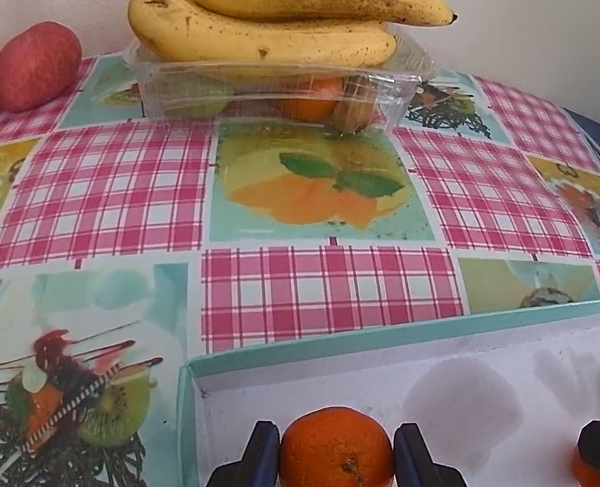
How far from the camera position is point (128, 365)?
14.3 centimetres

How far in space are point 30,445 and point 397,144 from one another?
0.27m

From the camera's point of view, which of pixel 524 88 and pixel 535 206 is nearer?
pixel 535 206

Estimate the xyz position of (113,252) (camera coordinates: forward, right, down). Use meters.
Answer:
(0.171, -0.088, 0.001)

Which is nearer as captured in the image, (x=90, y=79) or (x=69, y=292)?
(x=69, y=292)

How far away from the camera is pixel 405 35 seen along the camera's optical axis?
0.25 metres

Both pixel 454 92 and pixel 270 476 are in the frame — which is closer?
pixel 270 476

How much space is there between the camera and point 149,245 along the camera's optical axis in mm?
175

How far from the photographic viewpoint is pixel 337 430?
0.10 metres

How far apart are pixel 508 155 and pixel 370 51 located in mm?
145

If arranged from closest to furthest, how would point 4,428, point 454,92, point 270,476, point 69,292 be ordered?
point 270,476
point 4,428
point 69,292
point 454,92

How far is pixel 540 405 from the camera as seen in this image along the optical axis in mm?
148

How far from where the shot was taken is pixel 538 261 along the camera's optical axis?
0.658 ft

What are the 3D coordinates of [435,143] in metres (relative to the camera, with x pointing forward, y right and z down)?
(0.268, 0.096, -0.076)

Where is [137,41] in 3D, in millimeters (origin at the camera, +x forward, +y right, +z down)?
(199, -97, -126)

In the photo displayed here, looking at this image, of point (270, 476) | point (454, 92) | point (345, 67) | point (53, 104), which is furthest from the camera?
point (454, 92)

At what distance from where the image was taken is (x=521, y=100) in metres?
0.35

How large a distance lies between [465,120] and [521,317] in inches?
8.20

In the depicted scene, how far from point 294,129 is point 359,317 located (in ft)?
0.45

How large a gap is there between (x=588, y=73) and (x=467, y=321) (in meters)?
0.43

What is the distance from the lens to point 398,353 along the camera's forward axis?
0.488 ft

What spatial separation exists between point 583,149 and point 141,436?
444 millimetres

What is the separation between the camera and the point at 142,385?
139 millimetres
